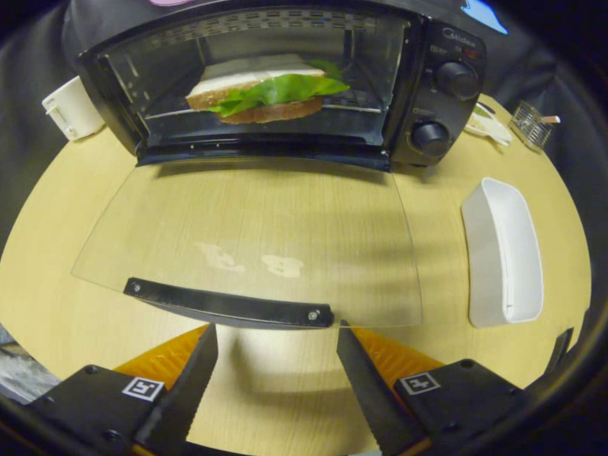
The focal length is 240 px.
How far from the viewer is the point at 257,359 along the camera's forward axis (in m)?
0.160

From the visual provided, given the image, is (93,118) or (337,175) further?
(93,118)

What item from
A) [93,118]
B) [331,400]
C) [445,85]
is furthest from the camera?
[93,118]

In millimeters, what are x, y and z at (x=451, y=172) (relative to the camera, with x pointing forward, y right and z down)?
(239, 174, -75)

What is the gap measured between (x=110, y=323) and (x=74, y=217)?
188 mm

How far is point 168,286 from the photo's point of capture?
0.175 m

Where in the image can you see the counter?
(45,254)

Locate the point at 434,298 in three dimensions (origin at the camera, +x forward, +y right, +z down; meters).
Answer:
(0.184, 0.117, 0.070)

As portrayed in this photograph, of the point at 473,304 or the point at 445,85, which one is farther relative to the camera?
the point at 473,304

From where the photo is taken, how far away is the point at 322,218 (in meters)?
0.214

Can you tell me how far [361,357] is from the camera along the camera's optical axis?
0.100 m

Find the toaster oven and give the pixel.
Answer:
(273,81)

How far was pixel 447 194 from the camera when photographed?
0.226 m

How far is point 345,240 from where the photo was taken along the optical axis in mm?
206

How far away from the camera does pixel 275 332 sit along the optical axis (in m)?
0.171

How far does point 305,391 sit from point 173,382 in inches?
4.92

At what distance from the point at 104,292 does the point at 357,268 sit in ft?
0.850

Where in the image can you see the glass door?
[251,232]

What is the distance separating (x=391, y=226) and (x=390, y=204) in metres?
0.026

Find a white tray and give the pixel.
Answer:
[501, 254]

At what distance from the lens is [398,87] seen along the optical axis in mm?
144
